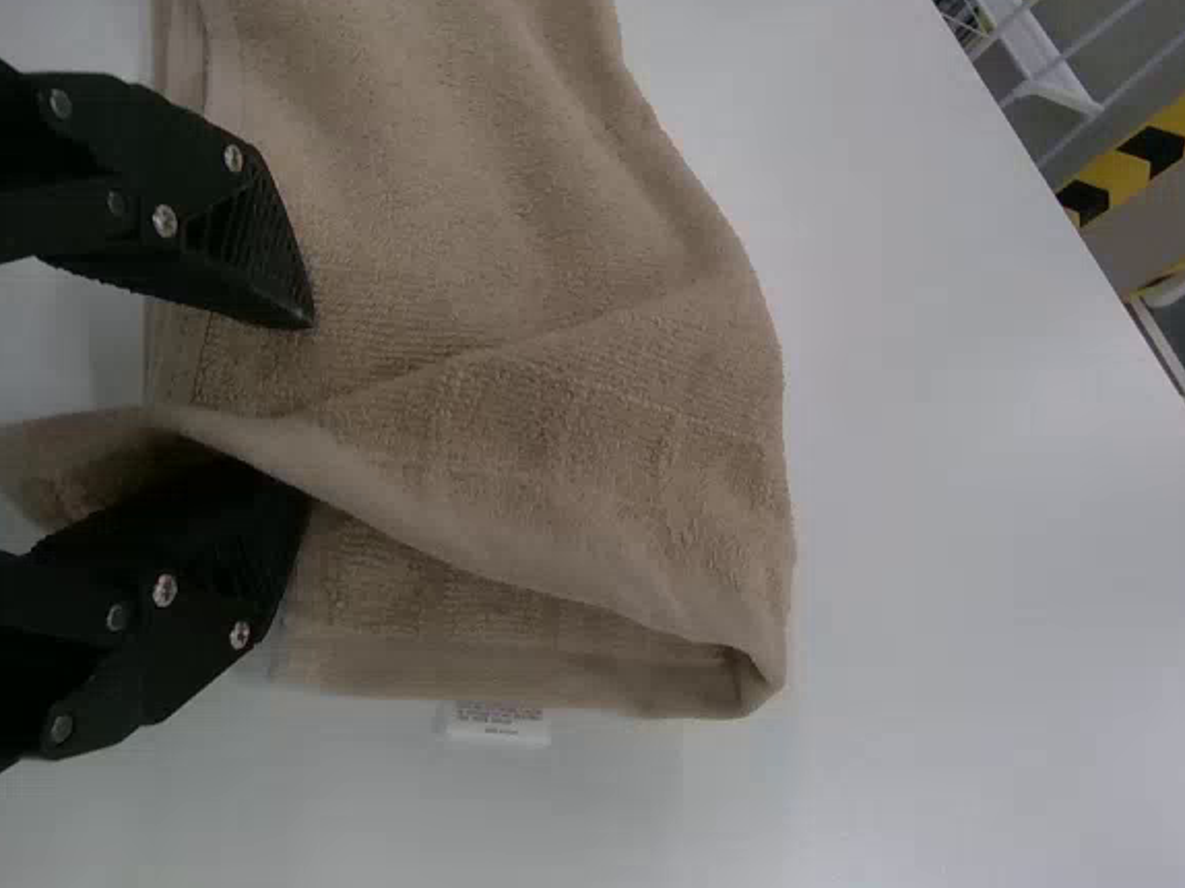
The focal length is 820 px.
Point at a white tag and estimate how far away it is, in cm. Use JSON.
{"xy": [467, 721], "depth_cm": 19.8}
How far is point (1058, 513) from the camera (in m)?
0.358
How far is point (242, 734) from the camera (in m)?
0.172
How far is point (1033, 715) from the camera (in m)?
0.287
